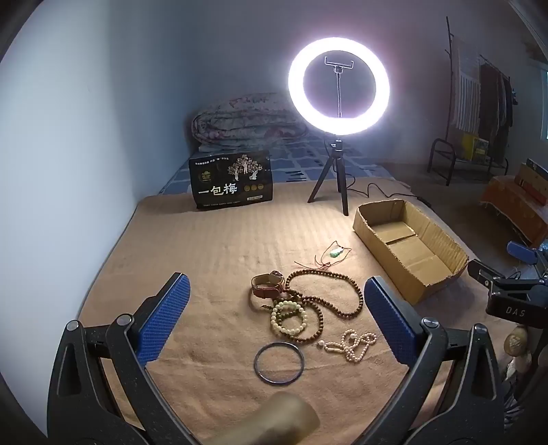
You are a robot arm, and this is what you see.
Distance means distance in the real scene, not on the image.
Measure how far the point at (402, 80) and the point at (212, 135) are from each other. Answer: 174.6 cm
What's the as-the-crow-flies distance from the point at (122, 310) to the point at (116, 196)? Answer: 36.3 cm
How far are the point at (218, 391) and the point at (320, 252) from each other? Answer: 33.4 cm
